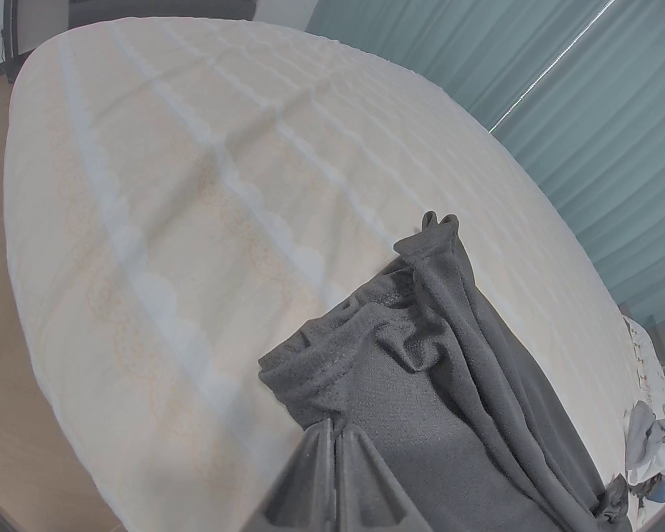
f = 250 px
**Question:** Is the distance from the camera to the surface at (361, 78) greater than the distance to the surface at (159, 421)? (yes/no)
**Answer:** yes

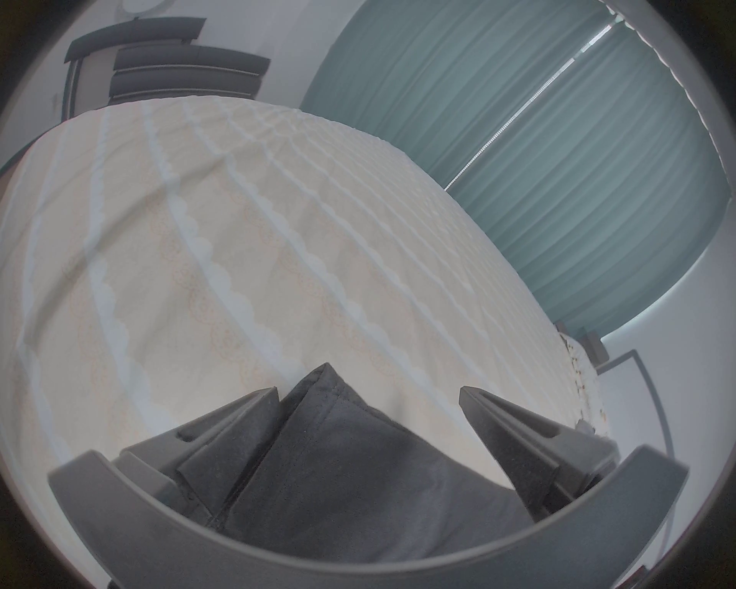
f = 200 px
**Question:** Is the distance from the camera to the surface at (515, 202) greater than the distance to the surface at (411, 457)? (yes/no)
**Answer:** yes

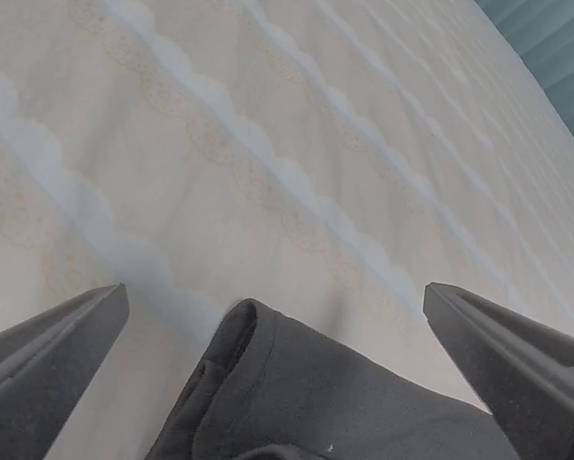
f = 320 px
**Question:** Is the distance from the camera to the surface at (157, 107) greater than the distance to the surface at (507, 234)? (yes/no)
**Answer:** no

